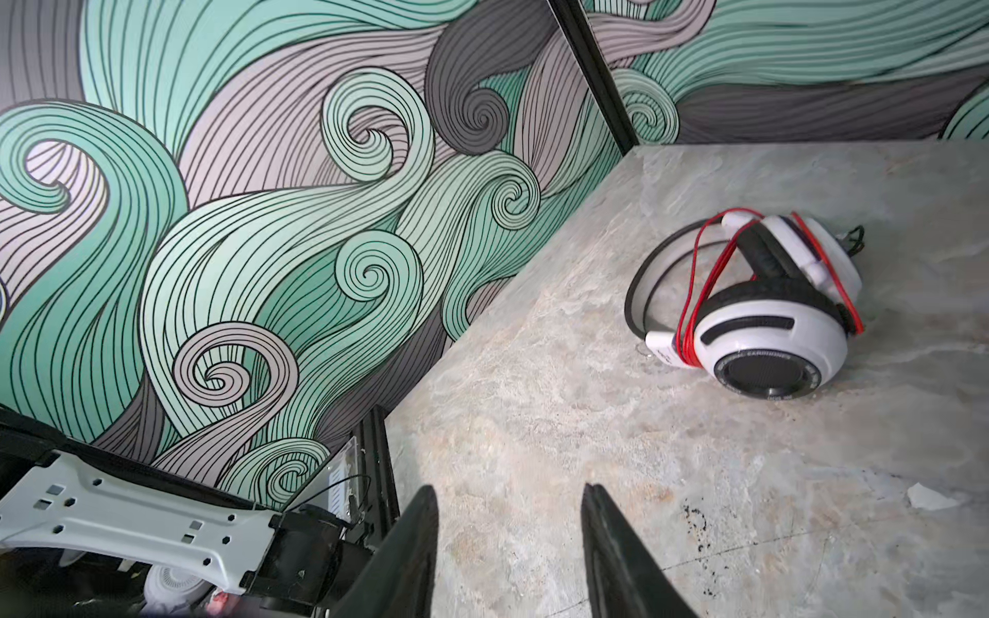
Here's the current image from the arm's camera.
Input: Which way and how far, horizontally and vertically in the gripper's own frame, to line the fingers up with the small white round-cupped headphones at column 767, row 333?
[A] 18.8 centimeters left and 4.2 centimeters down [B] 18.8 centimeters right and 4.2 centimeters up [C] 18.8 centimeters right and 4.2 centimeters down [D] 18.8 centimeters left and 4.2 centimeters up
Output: C
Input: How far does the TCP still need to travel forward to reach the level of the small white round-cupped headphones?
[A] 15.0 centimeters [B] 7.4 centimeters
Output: A
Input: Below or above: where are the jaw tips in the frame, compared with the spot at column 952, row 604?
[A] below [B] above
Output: B
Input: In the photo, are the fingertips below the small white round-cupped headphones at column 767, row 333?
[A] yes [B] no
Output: A
